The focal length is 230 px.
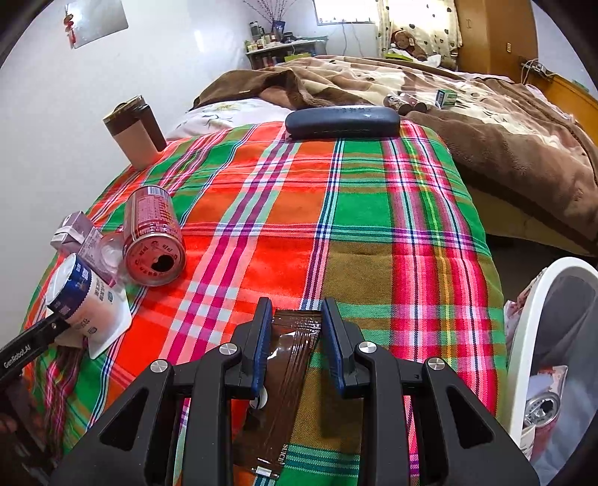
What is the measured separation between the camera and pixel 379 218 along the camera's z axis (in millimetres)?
158

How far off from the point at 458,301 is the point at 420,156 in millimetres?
162

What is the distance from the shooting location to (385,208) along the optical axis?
0.16 m

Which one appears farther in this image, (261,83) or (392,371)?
(261,83)

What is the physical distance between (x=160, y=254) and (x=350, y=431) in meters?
0.16

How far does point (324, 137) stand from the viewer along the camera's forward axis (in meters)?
0.26

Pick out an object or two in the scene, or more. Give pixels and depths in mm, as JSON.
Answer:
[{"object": "brown wrapper", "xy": [288, 359], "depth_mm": 104}]

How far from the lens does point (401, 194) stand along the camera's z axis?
0.557 ft

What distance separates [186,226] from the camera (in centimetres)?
19.6

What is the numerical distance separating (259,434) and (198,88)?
188.5 centimetres

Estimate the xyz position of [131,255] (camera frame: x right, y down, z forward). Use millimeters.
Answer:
(-111, 5, 130)

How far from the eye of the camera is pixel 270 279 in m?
0.14

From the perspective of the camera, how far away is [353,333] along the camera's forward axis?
0.285 ft

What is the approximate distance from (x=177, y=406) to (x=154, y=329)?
0.10 m

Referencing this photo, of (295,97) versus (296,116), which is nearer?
(296,116)

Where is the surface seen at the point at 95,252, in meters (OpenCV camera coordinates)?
(-0.171, 0.004, 0.145)

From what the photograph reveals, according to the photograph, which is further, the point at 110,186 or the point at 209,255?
the point at 110,186

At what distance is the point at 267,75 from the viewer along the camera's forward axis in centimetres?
65.3
